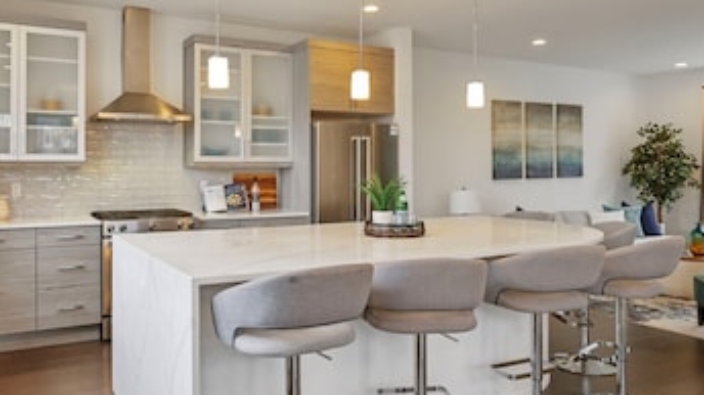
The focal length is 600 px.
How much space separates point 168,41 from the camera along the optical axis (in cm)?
518

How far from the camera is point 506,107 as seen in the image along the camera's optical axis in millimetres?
7737

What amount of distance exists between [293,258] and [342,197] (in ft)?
9.98

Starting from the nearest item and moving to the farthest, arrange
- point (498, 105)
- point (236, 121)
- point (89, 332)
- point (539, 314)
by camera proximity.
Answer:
point (539, 314) → point (89, 332) → point (236, 121) → point (498, 105)

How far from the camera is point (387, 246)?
2.80 m

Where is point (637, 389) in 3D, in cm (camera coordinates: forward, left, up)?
(363, -164, -111)

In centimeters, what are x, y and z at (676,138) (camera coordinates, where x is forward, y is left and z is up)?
(876, -451, 84)

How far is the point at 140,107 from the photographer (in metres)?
4.66

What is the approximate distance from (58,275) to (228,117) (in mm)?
1952

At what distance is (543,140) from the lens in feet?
26.6

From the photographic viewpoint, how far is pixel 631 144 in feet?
29.7

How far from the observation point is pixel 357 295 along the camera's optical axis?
6.83 ft

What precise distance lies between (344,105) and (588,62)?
4.11 m

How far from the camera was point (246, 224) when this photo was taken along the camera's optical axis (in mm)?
5088

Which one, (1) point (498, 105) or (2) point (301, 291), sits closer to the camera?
(2) point (301, 291)

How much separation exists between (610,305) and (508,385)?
9.31 ft

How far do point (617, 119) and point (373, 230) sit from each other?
6939 mm

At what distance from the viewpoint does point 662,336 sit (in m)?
4.72

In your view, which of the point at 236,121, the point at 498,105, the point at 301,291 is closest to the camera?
the point at 301,291

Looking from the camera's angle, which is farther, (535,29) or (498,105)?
(498,105)

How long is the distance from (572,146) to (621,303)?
219 inches

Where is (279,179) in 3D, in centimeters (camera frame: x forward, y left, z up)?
(578, 72, 18)

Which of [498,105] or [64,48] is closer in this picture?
[64,48]
